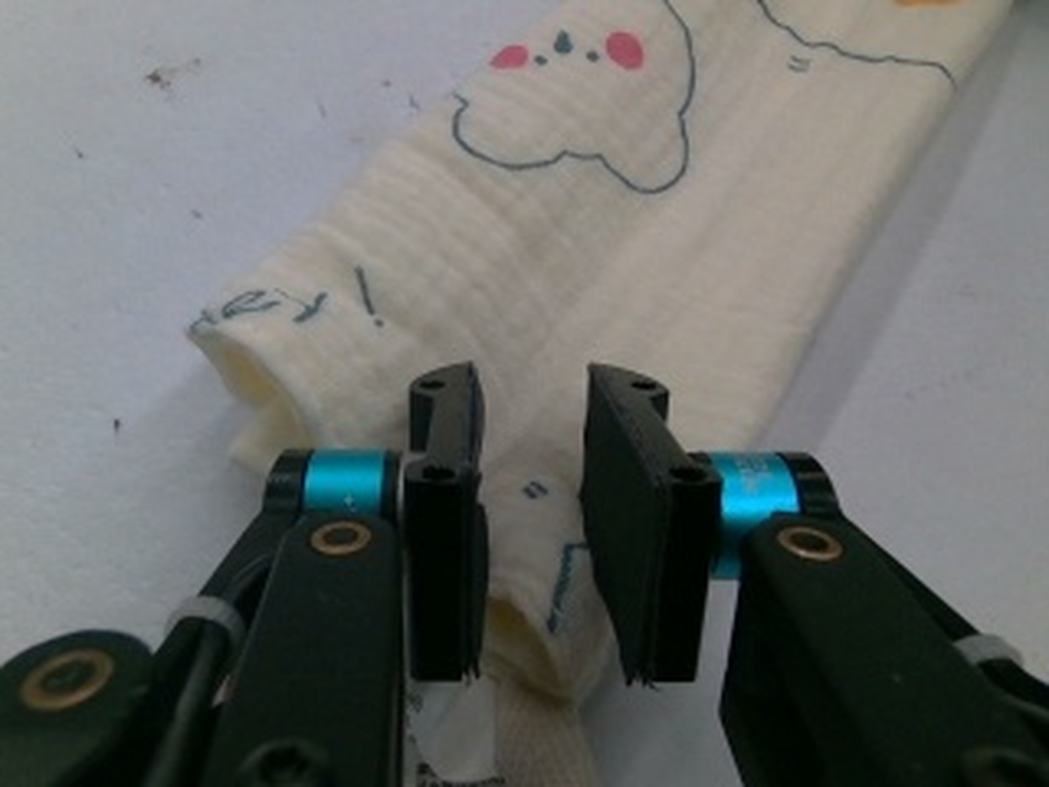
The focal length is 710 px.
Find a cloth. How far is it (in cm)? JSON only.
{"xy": [614, 214], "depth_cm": 12.9}
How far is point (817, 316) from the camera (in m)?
0.13
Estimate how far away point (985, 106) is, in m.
0.17
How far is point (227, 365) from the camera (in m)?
0.10
